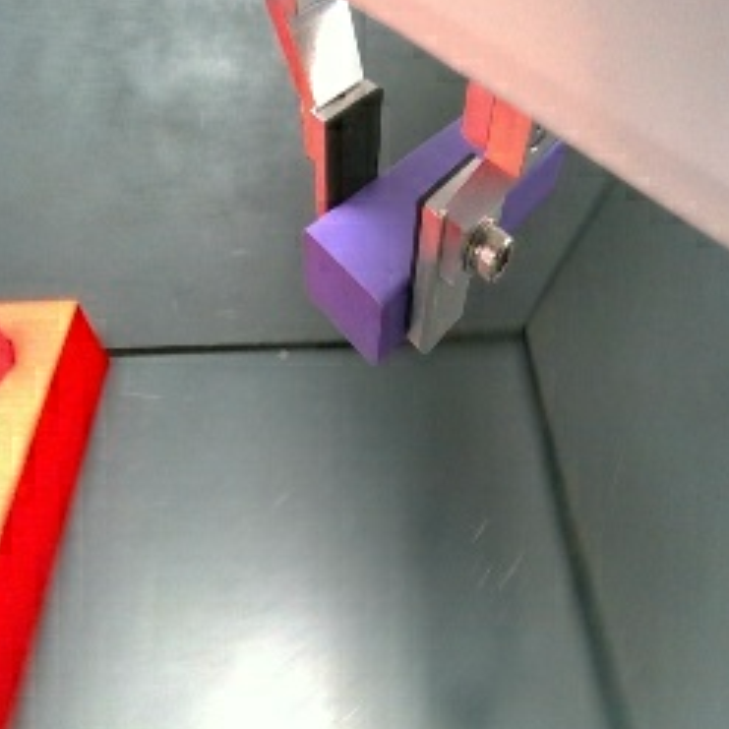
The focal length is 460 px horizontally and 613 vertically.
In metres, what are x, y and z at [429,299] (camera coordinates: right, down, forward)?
(0.017, -0.013, 0.123)

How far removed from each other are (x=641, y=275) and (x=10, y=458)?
0.376 m

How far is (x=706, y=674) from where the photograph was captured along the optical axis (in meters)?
0.208

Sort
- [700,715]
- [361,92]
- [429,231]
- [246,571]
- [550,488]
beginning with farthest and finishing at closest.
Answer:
[550,488]
[246,571]
[700,715]
[361,92]
[429,231]

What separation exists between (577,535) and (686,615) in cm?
5.8

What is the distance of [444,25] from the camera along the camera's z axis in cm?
7.6

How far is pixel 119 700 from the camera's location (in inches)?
9.33

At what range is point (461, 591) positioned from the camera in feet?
0.863

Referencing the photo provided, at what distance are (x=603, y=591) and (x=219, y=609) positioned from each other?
211mm

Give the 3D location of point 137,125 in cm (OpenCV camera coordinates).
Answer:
(-15.6, -12.3, 31.4)

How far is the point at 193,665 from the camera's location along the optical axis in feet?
0.804

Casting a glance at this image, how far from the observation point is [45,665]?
24.5 cm

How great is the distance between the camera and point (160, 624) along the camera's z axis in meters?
0.255

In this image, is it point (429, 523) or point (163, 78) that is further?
point (163, 78)

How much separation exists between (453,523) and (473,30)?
0.788 ft

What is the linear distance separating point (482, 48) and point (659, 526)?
23.6 cm

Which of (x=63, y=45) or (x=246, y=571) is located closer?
(x=246, y=571)

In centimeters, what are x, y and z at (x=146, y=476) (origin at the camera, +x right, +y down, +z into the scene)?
(-14.2, 5.5, 29.7)

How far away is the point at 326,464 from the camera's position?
301mm

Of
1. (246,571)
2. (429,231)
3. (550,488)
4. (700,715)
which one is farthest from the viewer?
(550,488)

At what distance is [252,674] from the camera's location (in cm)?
24.3

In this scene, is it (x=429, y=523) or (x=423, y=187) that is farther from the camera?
(x=429, y=523)

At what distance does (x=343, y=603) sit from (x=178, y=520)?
110 mm
